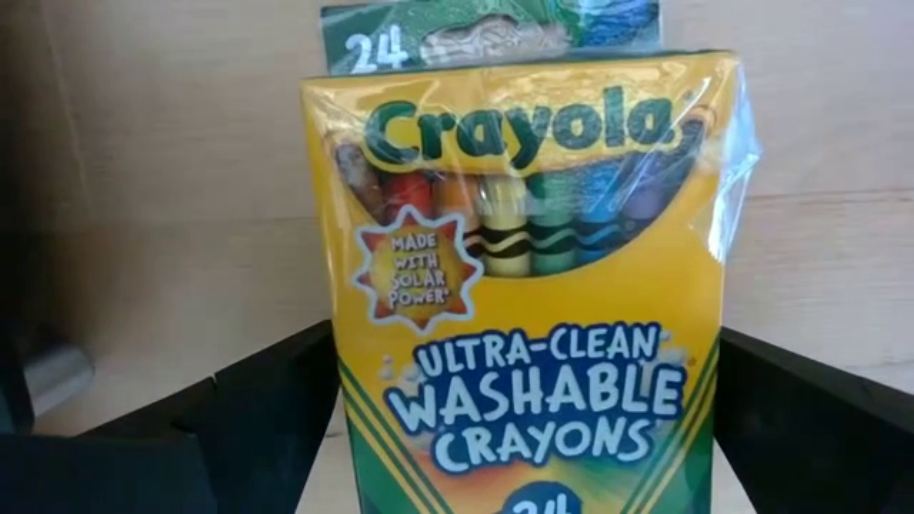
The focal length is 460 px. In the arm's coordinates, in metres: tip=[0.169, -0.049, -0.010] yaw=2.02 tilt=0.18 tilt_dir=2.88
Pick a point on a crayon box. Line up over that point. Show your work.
Crayon box: pixel (529, 271)
Spot straight below the gripper: (503, 341)
Gap right in the picture ~ -0.002 m
Gap up in the picture ~ 0.024 m
Picture right, in the arm's axes = (cos(yaw), sin(yaw)) = (cos(2.02), sin(2.02)) = (-0.434, 0.901)
Picture up, in the arm's axes = (-sin(yaw), cos(yaw)) = (-0.901, -0.434)
Move = gap right * picture right + gap up * picture up = -0.002 * (-0.434, 0.901) + 0.024 * (-0.901, -0.434) = (-0.021, -0.012) m
Goal = tip + move = (0.169, -0.049) + (-0.021, -0.012) = (0.148, -0.061) m
Distance to move = sqrt((-0.021)**2 + (-0.012)**2) = 0.024 m
Lined up before moving (within 0.02 m)? 0.024 >= 0.02, so no
